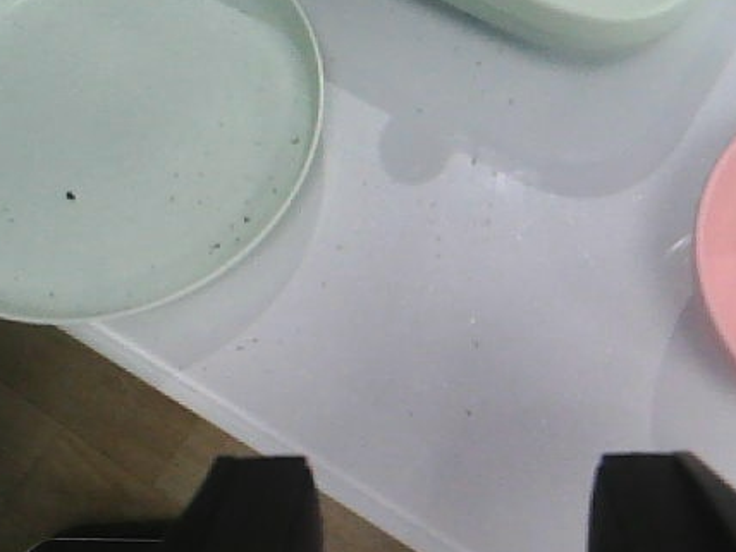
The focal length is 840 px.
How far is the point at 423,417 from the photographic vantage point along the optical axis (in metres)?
0.317

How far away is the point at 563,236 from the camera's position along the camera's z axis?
336 millimetres

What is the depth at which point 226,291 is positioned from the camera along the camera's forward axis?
0.342 metres

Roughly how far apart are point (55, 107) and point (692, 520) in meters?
0.345

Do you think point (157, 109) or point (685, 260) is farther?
point (157, 109)

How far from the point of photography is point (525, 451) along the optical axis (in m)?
0.308

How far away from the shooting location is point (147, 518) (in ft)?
3.687

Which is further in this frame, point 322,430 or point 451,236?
point 451,236

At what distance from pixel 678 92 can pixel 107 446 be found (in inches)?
38.95

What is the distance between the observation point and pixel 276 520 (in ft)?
0.308

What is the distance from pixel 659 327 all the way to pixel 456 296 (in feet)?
0.260

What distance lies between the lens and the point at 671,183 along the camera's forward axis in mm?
338

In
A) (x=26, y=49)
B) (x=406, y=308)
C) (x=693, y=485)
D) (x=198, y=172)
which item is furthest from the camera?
(x=26, y=49)

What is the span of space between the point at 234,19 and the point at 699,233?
0.732ft

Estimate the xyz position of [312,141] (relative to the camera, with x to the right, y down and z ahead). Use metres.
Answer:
(-0.022, -0.053, 0.337)

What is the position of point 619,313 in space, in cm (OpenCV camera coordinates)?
(9.8, 1.5, 32.2)

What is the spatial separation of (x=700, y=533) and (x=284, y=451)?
0.786ft

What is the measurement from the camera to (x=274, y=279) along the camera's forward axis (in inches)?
13.44

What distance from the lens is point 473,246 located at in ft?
1.108

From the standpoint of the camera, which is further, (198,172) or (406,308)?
(198,172)

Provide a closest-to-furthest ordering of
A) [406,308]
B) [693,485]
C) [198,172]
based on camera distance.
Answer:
[693,485] → [406,308] → [198,172]

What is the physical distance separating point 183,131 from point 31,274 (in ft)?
0.272

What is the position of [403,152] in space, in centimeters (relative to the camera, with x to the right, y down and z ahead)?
(1.5, -5.2, 35.5)
